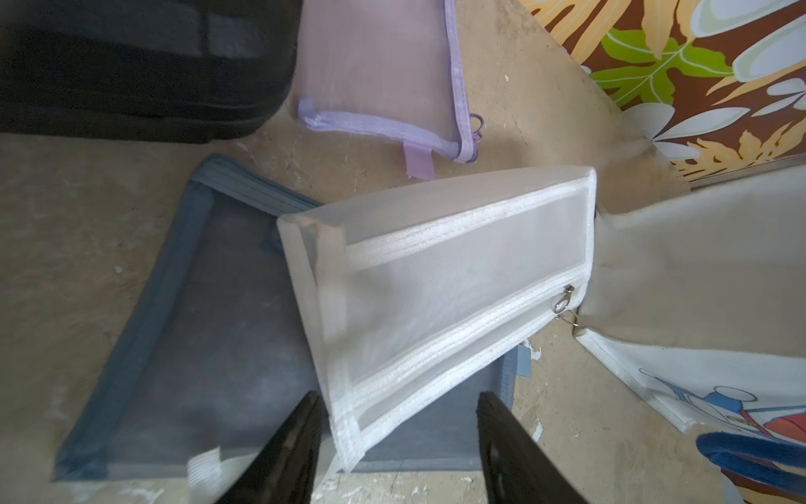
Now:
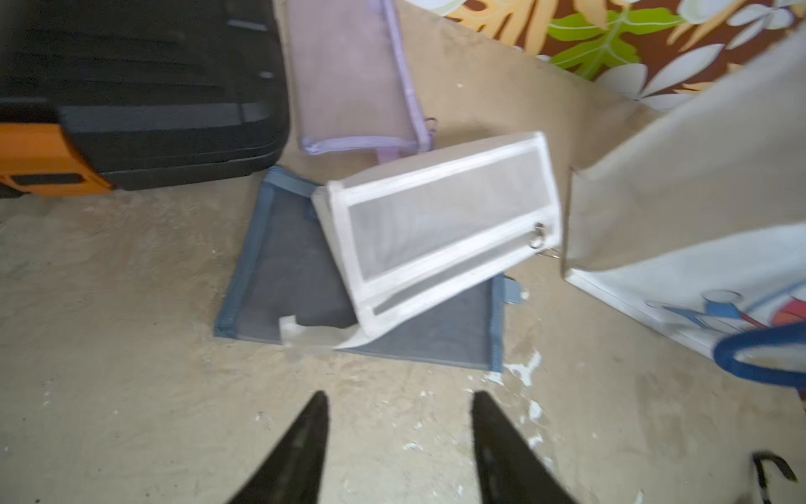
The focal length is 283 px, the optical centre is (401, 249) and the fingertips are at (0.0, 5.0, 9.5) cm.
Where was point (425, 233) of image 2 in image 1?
[444, 301]
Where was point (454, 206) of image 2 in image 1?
[487, 259]
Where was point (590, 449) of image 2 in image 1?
out of view
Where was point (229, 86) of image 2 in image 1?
out of view
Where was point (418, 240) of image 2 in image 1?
[435, 312]
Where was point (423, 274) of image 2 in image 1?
[433, 359]
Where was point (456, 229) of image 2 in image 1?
[482, 293]
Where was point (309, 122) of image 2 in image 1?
[314, 76]
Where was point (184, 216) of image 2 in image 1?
[64, 196]
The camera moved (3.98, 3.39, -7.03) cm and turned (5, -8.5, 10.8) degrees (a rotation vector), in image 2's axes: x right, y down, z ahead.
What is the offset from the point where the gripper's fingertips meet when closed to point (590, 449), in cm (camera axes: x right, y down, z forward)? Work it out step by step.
Same point in image 1: out of view, so can't triangulate
Estimated depth: about 26.0 cm
Right of the camera: about 17.5 cm
Down from the camera: about 17.3 cm
From the fingertips = (right, down, depth) - fingertips = (17.5, 17.3, 26.0) - (0.0, 5.0, 9.5) = (17.5, 12.3, 16.5) cm
Would the fingertips close on that exact spot? no
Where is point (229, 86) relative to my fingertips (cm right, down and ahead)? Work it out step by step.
Same point in image 1: out of view, so can't triangulate
Estimated depth: about 15.4 cm
Right of the camera: about -9.4 cm
Down from the camera: about -8.3 cm
From the fingertips = (right, down, depth) - fingertips = (-9.4, -8.3, 15.4) - (0.0, 5.0, 9.5) = (-9.4, -13.3, 5.9) cm
Would the fingertips close on that exact spot? no
